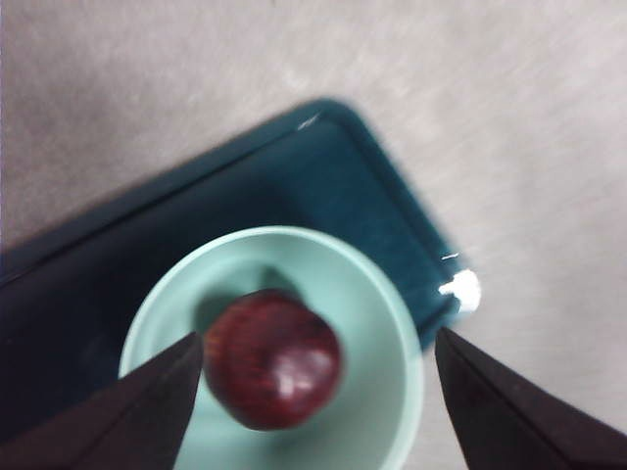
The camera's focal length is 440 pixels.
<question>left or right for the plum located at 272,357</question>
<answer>Should be left.</answer>
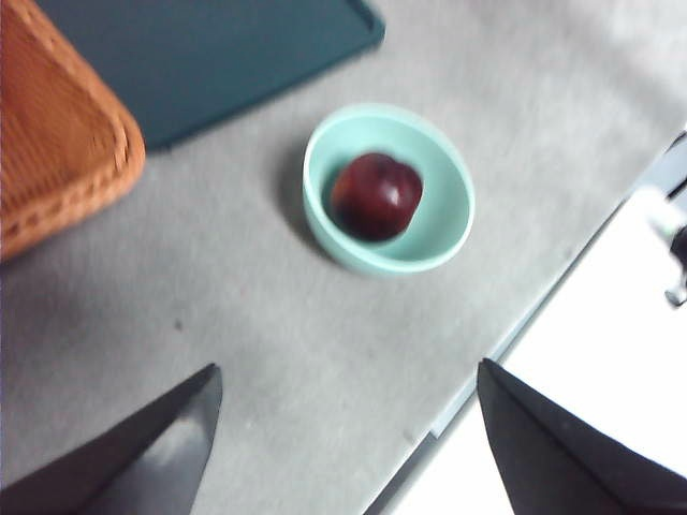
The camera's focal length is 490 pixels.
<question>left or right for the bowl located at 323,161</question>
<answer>Should be left.</answer>
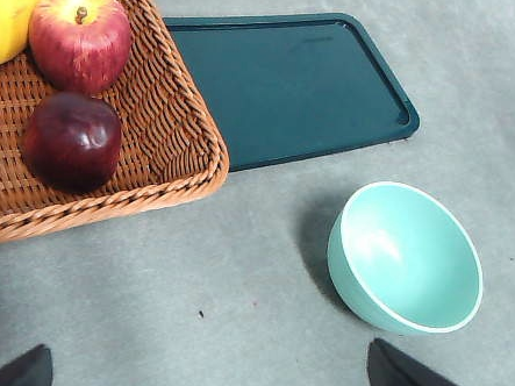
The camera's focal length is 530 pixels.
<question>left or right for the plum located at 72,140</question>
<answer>Should be left.</answer>
